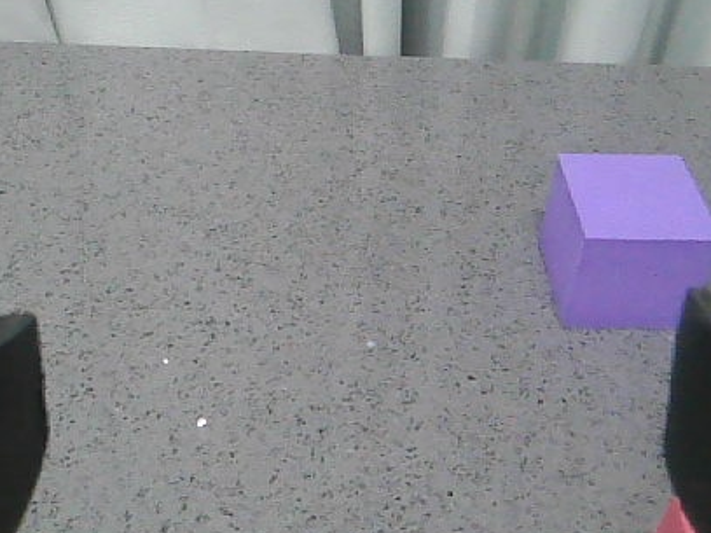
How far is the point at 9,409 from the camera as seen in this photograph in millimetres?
89

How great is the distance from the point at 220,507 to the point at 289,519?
0.027 m

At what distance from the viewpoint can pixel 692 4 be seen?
1.961 feet

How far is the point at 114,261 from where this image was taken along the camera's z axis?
443 mm

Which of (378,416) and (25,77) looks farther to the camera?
(25,77)

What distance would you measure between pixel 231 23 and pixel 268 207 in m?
0.175

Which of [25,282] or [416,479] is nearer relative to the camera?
[416,479]

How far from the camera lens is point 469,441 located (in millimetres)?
375

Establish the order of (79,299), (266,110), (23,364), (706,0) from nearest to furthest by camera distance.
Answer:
(23,364), (79,299), (266,110), (706,0)

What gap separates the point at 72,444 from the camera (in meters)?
0.369

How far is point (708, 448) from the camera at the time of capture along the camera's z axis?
0.093 metres

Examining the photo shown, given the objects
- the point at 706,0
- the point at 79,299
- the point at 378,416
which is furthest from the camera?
the point at 706,0

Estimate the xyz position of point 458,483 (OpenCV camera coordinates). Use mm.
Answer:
(42, 87, 361)

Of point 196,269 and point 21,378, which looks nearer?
point 21,378

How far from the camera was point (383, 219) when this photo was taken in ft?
1.541

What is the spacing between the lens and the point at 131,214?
1.535 feet

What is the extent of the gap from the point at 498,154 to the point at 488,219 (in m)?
0.060

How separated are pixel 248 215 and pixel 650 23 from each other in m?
0.329

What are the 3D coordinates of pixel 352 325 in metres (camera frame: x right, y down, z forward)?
(-0.002, 0.028, 0.417)

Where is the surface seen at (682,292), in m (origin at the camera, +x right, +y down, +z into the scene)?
(0.150, 0.011, 0.399)

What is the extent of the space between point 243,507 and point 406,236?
170 millimetres

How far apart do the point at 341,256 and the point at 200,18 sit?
231 mm

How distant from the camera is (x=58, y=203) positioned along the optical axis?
0.472m
